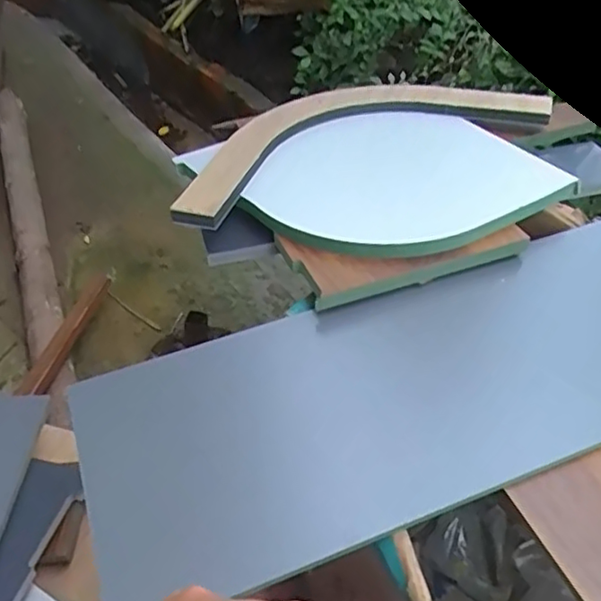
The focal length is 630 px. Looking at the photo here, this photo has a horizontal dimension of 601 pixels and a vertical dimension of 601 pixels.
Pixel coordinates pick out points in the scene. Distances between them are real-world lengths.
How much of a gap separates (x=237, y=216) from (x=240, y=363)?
7.01 inches

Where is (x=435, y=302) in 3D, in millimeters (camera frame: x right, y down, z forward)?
(139, 2, 655)

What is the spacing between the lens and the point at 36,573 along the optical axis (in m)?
0.80

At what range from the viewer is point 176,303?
4.660 feet

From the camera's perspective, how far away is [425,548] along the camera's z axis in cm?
100.4

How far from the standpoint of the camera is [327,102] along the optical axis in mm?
872

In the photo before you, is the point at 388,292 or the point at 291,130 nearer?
the point at 388,292

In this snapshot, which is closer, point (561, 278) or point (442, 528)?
point (561, 278)

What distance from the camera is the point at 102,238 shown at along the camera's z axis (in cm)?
165.6

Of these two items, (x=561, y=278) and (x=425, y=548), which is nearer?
(x=561, y=278)

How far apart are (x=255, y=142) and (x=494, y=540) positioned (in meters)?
0.73

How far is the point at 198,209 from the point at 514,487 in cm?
40.2

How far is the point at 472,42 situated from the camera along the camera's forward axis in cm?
154.6

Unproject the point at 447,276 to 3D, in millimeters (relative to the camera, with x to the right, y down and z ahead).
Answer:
(151, -25, 656)

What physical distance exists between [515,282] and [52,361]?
82.4 centimetres

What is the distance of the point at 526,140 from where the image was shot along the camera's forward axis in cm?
85.5

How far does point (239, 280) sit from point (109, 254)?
40.2 cm

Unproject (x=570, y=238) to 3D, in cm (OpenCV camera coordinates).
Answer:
(29.6, -6.8, 69.7)

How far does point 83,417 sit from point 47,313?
30.35 inches

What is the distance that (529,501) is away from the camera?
48.5 cm

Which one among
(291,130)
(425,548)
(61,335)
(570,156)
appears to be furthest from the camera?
(61,335)

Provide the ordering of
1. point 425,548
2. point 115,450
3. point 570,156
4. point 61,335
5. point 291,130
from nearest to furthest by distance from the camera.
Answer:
1. point 115,450
2. point 291,130
3. point 570,156
4. point 425,548
5. point 61,335

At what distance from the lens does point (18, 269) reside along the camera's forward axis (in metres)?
1.42
